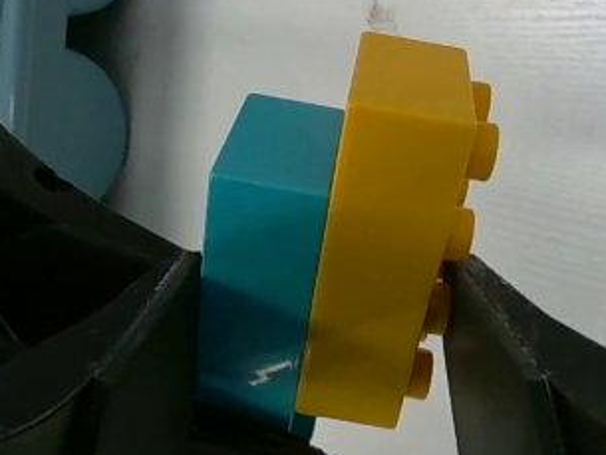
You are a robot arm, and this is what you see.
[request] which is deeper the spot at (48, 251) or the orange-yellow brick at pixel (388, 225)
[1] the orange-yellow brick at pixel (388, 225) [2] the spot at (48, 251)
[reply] [2]
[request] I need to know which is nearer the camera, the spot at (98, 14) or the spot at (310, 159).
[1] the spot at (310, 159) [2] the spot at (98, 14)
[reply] [1]
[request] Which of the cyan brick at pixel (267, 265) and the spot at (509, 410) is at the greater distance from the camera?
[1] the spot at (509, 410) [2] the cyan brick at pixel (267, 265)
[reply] [2]
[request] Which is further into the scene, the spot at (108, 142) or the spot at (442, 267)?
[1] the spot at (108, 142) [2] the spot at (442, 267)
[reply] [1]
